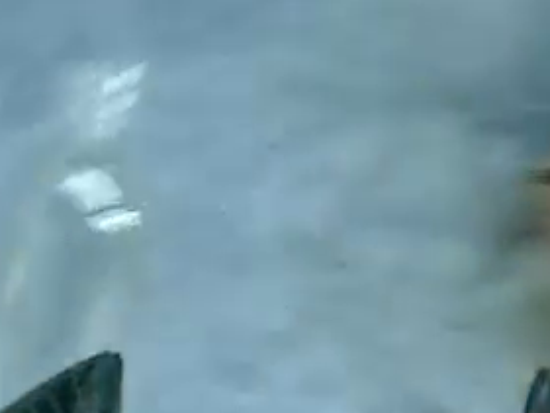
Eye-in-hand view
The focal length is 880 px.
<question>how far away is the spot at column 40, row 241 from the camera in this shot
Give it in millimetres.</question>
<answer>206 millimetres</answer>
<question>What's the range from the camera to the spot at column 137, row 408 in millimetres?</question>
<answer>208 millimetres</answer>
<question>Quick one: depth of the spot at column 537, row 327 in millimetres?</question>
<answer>211 millimetres</answer>
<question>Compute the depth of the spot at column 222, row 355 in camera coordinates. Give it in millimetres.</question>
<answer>208 millimetres</answer>
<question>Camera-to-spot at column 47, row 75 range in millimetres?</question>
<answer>206 millimetres</answer>
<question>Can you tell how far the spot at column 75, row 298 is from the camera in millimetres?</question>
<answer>206 millimetres</answer>
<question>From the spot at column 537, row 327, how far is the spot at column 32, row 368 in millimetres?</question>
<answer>119 millimetres</answer>
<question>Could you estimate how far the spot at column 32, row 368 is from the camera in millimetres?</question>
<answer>206 millimetres</answer>
